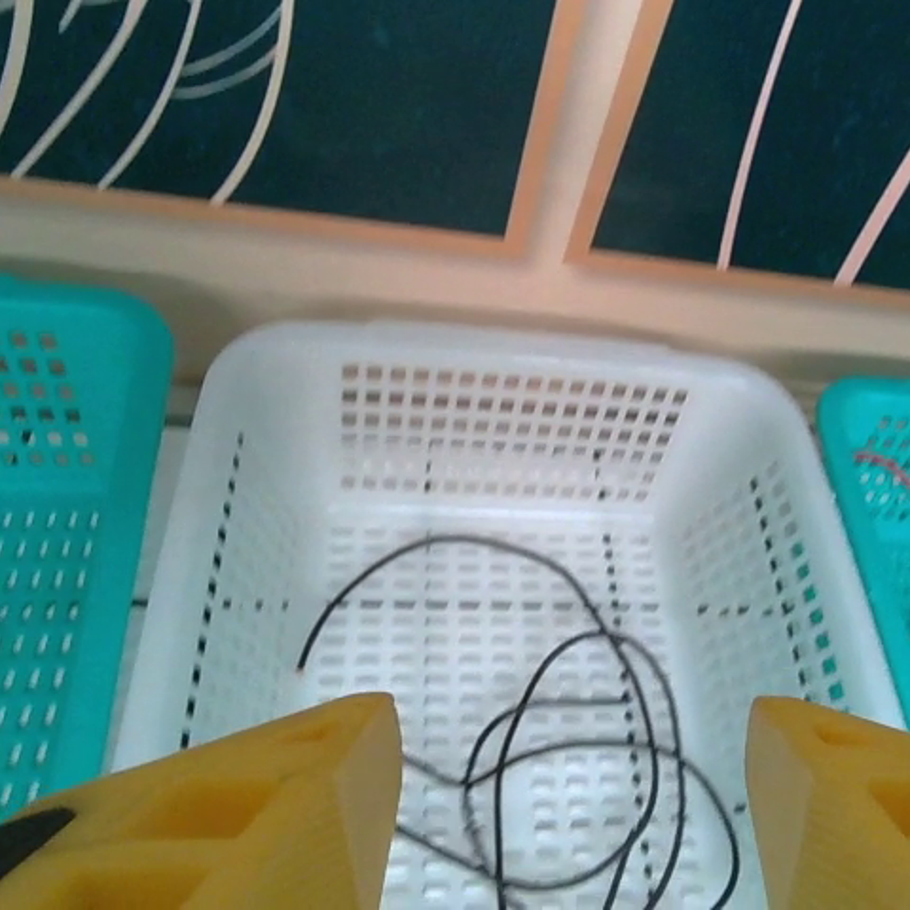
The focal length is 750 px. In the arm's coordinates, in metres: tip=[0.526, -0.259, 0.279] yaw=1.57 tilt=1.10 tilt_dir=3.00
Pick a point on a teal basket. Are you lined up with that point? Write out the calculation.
Teal basket: at (61, 364)
Where the gripper would land if lowered straight down: (399, 907)
Offset right in the image ~ -0.171 m
Offset up in the image ~ 0.188 m
Image right, in the arm's axes = (cos(yaw), sin(yaw)) = (cos(1.57), sin(1.57)) = (0.001, 1.000)
Image up, in the arm's axes = (-sin(yaw), cos(yaw)) = (-1.000, 0.001)
Move = offset right * image right + offset up * image up = -0.171 * (0.001, 1.000) + 0.188 * (-1.000, 0.001) = (-0.188, -0.171) m
New position = tip + move = (0.526, -0.259) + (-0.188, -0.171) = (0.338, -0.430) m
Distance to move = sqrt((-0.188)**2 + (-0.171)**2) = 0.254 m
Lined up (within 0.02 m)? 0.254 >= 0.02, so no
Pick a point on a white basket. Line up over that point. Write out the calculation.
White basket: at (660, 469)
Where the gripper would land if lowered straight down: (399, 907)
Offset right in the image ~ 0.109 m
Offset up in the image ~ 0.202 m
Image right, in the arm's axes = (cos(yaw), sin(yaw)) = (cos(1.57), sin(1.57)) = (0.001, 1.000)
Image up, in the arm's axes = (-sin(yaw), cos(yaw)) = (-1.000, 0.001)
Move = offset right * image right + offset up * image up = 0.109 * (0.001, 1.000) + 0.202 * (-1.000, 0.001) = (-0.202, 0.109) m
New position = tip + move = (0.526, -0.259) + (-0.202, 0.109) = (0.324, -0.150) m
Distance to move = sqrt((-0.202)**2 + 0.109**2) = 0.230 m
Lined up before moving (within 0.02 m)? 0.230 >= 0.02, so no
